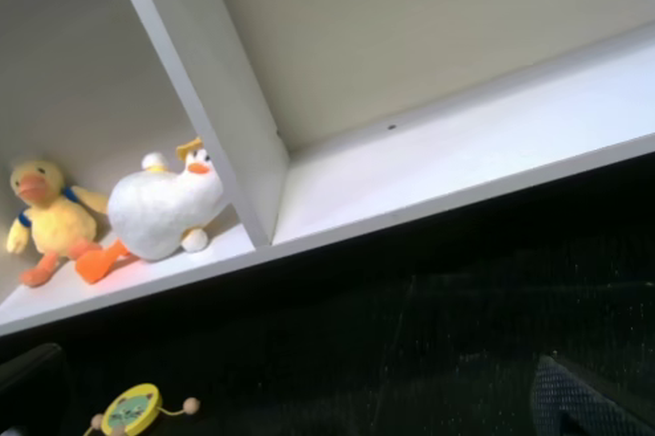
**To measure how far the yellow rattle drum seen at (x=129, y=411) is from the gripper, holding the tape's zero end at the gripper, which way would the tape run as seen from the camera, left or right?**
Left

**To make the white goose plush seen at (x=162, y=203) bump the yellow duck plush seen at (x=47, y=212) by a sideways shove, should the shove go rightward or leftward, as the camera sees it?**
Leftward

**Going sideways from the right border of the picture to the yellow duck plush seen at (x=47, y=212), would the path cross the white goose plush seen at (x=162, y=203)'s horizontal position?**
Yes

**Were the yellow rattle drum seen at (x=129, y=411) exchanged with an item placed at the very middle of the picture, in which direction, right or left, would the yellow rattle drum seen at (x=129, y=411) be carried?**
Right

